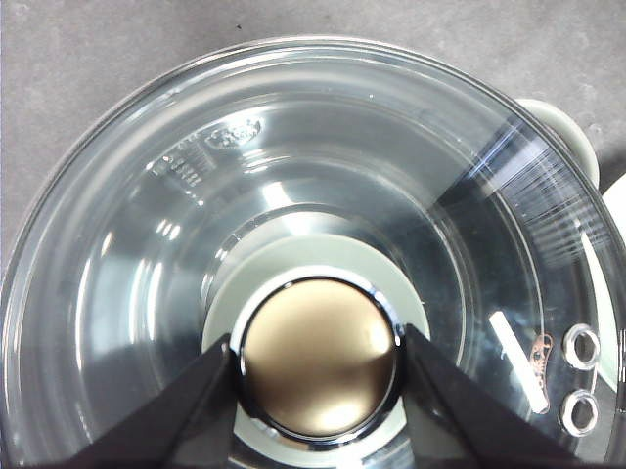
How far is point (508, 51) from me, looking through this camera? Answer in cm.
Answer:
Approximately 35.0 centimetres
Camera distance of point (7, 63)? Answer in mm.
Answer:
Approximately 338 millimetres
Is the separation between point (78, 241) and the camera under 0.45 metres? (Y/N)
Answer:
Y
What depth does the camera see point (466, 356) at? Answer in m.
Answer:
Approximately 0.199 metres
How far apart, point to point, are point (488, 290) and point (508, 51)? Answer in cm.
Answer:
Approximately 23.5 centimetres
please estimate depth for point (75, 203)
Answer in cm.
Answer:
Approximately 17.8 centimetres
